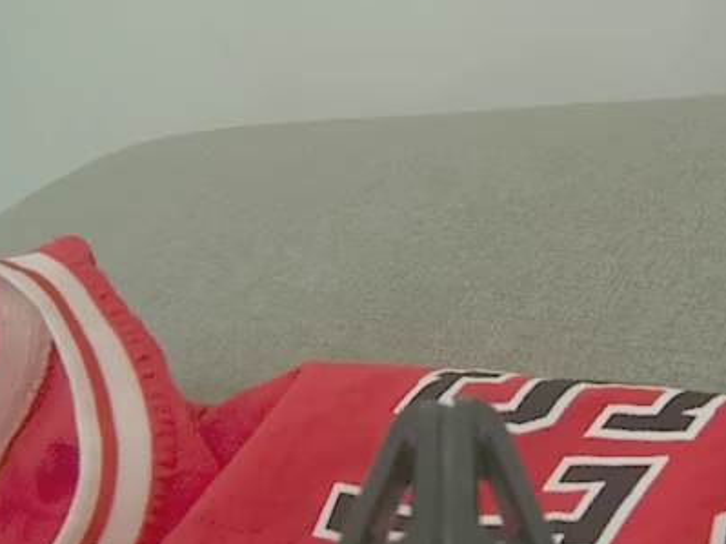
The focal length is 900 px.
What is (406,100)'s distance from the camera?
0.701 meters

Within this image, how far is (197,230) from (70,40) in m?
0.497

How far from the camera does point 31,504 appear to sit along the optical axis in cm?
23.4

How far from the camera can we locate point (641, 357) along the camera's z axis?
0.771 ft

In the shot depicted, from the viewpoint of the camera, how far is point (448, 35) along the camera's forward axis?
65.6cm

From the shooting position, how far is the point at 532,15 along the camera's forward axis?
24.10 inches

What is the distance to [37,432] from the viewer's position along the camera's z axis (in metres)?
0.243

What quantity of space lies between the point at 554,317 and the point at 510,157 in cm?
15.2

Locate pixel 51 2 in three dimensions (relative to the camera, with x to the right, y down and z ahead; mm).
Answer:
(-273, -234, 866)

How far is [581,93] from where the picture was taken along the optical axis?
2.021ft

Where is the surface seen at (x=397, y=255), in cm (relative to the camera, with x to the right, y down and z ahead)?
(1.3, -0.6, 34.7)

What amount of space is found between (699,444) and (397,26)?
0.546m

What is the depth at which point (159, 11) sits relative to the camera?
79.7 cm

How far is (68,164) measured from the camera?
976 millimetres

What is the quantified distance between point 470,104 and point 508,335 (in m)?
0.429

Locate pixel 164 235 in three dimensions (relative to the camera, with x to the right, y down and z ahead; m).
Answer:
(-0.099, -0.016, 0.468)
